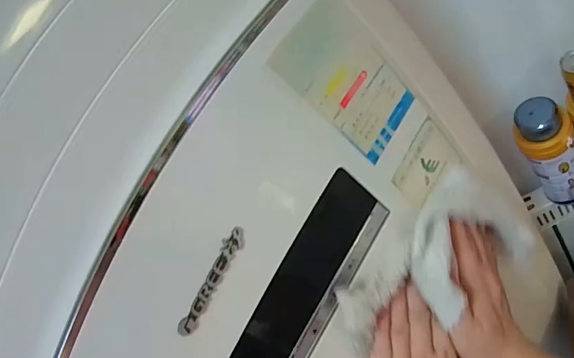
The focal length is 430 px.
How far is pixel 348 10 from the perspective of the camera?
273 mm

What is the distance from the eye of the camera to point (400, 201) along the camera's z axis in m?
0.313

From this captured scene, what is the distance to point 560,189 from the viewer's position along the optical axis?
0.626m

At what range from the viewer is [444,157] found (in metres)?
0.335

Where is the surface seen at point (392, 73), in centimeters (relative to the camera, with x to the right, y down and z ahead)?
(7.2, -7.7, 29.4)

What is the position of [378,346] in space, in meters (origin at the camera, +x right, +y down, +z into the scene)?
(0.067, 0.124, 0.294)

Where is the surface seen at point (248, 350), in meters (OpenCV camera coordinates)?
(-0.027, 0.108, 0.256)

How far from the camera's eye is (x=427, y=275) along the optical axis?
0.938 feet

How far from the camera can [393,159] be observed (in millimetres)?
303

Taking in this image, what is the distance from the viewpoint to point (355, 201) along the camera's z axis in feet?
0.953

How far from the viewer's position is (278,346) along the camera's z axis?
0.882ft

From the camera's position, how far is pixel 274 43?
241mm
